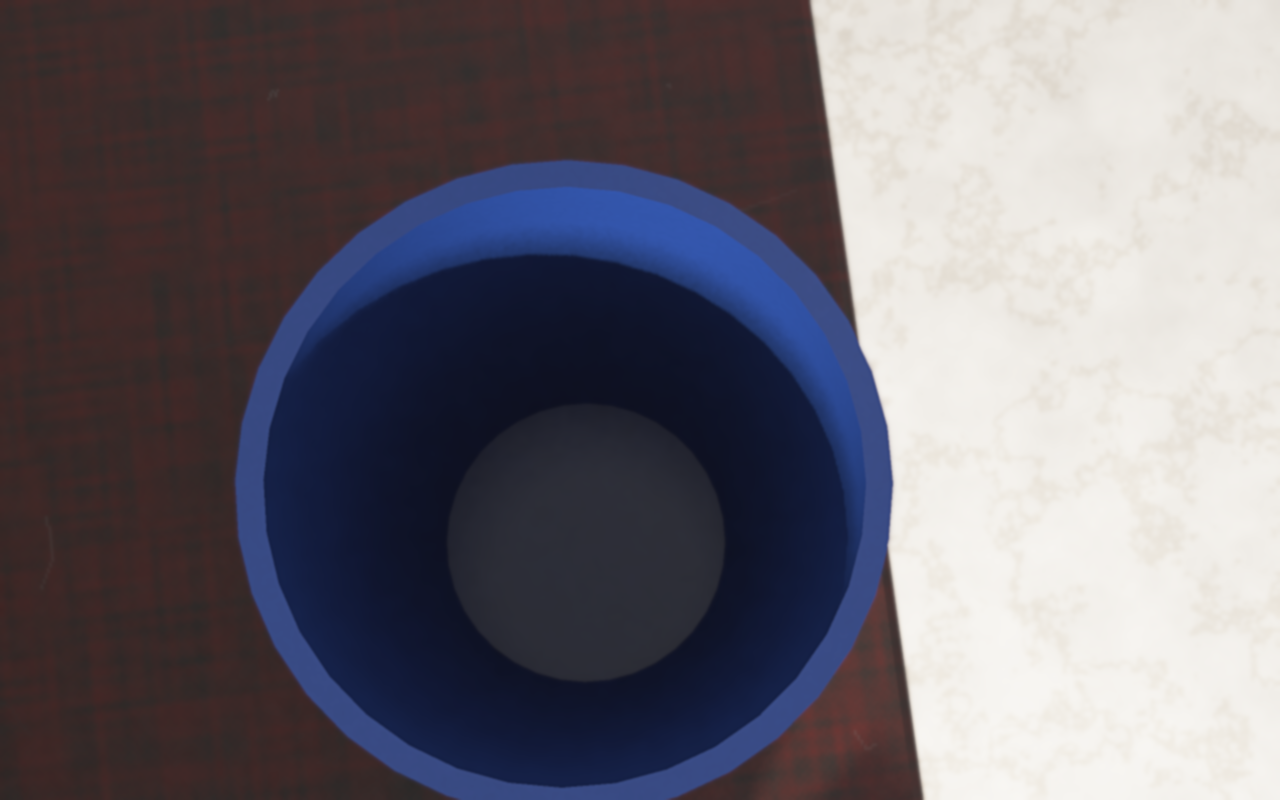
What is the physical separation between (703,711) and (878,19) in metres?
1.099

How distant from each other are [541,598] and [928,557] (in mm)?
953

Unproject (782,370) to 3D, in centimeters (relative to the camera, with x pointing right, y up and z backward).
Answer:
(1.7, 0.4, -24.6)

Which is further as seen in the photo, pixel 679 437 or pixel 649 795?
pixel 679 437

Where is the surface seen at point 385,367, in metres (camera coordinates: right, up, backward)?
(-0.032, 0.004, -0.254)

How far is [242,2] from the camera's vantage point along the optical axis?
0.337m

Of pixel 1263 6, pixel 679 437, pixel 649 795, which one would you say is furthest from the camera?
pixel 1263 6

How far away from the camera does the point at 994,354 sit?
126.8 cm

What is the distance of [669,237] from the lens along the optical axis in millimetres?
234

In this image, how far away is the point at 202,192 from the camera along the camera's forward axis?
33.2 cm

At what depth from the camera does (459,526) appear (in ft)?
1.054

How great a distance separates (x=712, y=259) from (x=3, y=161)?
0.151m

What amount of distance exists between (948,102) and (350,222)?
1.000 metres

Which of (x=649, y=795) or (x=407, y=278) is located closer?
(x=649, y=795)

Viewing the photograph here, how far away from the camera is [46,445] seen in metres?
0.327

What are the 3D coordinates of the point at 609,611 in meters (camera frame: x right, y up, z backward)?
(-0.005, -0.033, -0.320)

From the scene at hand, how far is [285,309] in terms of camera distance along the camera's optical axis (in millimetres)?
330

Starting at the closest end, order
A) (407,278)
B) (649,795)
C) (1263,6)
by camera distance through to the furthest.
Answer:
(649,795) < (407,278) < (1263,6)

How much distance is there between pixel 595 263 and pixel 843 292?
89 mm

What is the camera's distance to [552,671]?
31.8cm

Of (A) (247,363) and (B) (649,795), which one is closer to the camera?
(B) (649,795)

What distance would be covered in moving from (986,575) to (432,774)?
1063 mm

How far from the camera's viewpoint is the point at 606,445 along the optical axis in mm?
323
